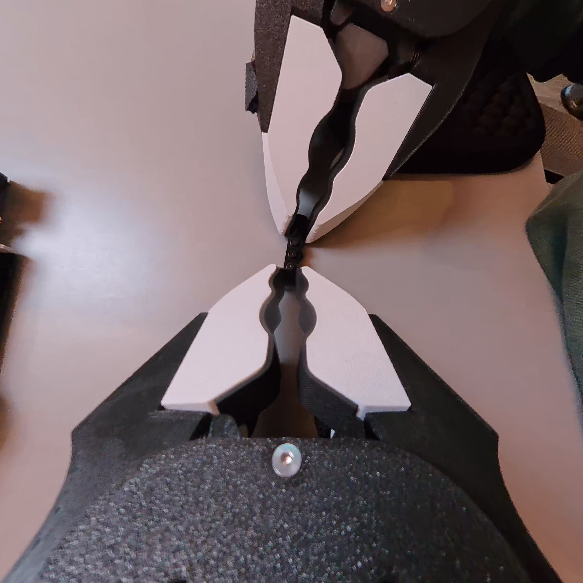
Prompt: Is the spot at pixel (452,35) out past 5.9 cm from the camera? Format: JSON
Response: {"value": true}

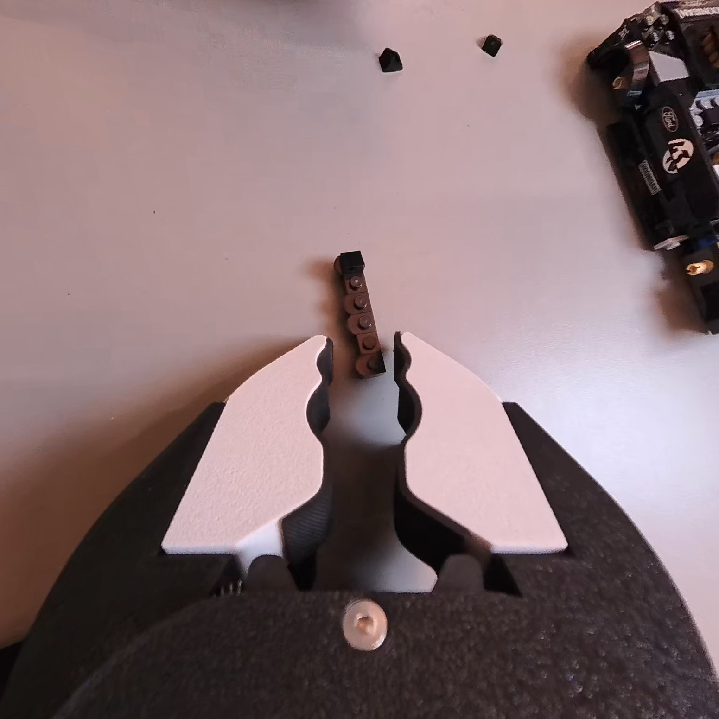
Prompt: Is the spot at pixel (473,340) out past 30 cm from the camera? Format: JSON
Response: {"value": false}

